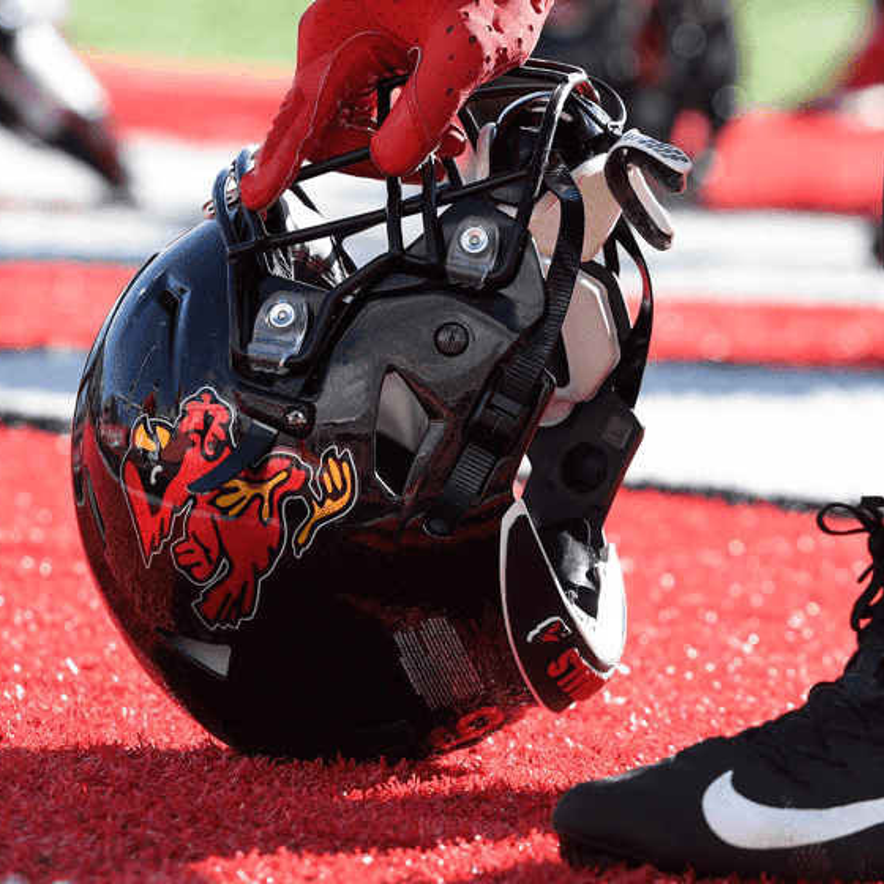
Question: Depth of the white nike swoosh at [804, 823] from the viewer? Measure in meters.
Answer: Close to 1.145 meters.

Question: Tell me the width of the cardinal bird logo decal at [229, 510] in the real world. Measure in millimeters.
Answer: 99 millimeters wide.

